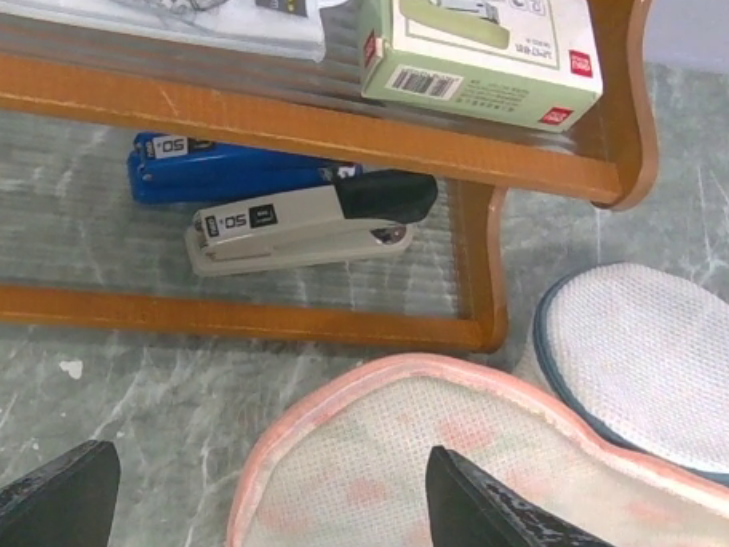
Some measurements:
Is a small rightward camera yaw a good way to centre the wooden rack located at (x=95, y=85)?
=> no
If you stood beside the camera facing the same way as the lens, which side is the wooden rack located at (x=95, y=85) on, left or right?
=> left
